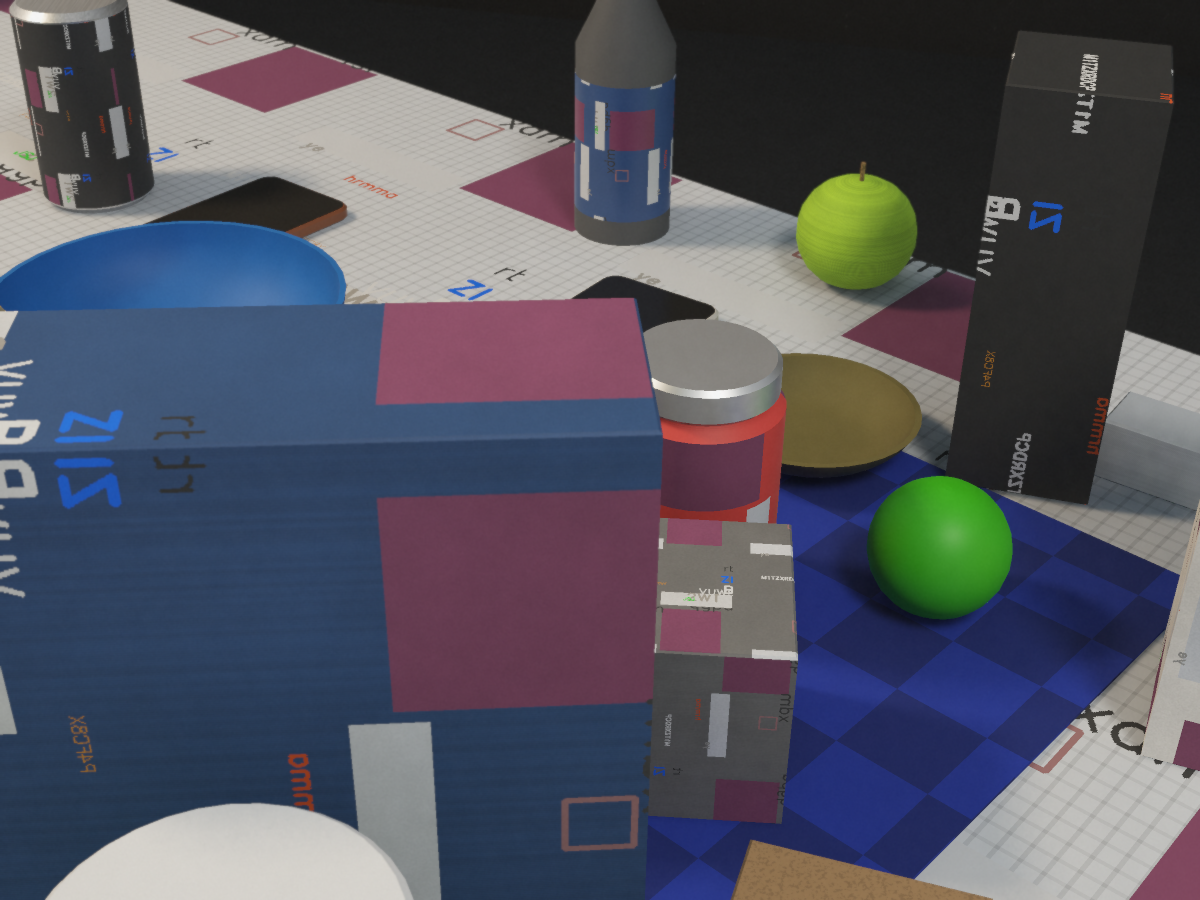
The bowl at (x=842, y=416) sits seventy-seven centimetres from the camera.
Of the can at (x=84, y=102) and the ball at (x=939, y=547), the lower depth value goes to the ball.
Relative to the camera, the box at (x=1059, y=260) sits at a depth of sixty-six centimetres.
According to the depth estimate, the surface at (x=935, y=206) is two hundred fifty-five centimetres from the camera.
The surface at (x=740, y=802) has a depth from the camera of fifty-four centimetres.
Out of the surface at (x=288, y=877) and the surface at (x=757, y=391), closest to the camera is the surface at (x=288, y=877).
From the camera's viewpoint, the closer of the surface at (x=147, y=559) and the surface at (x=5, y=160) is the surface at (x=147, y=559).
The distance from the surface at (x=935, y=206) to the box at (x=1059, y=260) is one hundred ninety-five centimetres.
